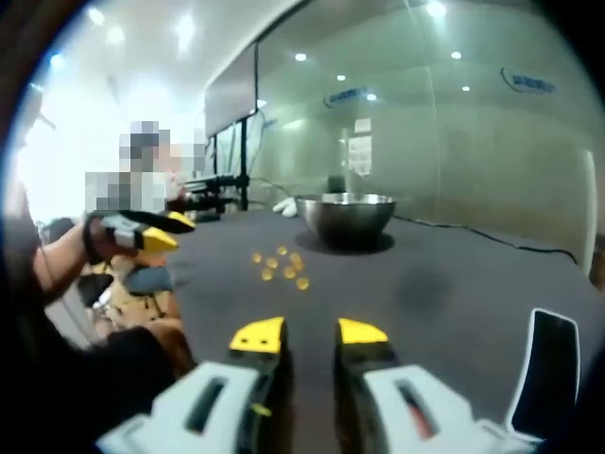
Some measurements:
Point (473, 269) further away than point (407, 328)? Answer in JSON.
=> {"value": true}
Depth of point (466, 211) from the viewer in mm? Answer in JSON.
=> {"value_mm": 504}
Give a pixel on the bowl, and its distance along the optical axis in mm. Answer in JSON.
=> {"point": [346, 218], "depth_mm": 306}
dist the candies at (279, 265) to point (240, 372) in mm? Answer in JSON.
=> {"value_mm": 247}
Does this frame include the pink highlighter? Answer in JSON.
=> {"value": false}
